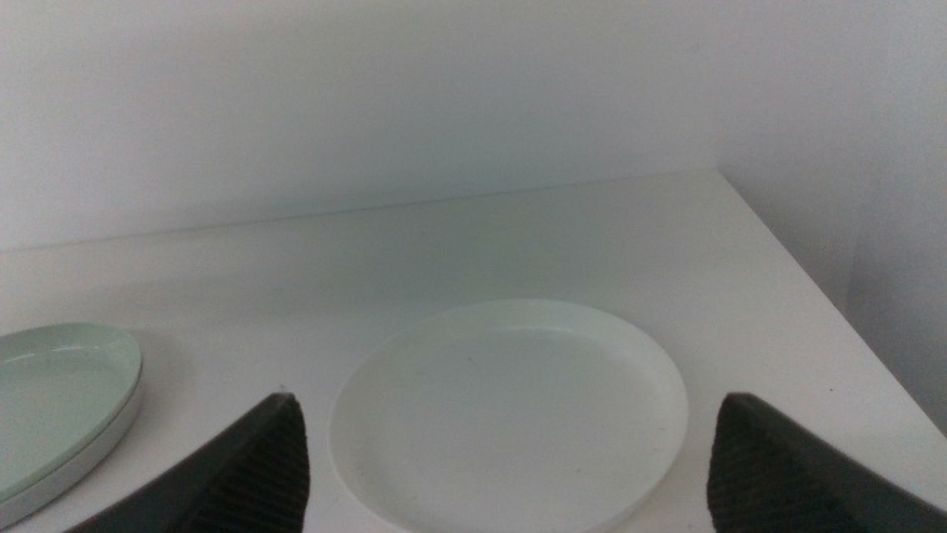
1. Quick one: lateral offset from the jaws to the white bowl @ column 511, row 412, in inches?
right: 0.5 inches
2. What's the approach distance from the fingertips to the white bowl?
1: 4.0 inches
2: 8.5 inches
2: 8.5 inches
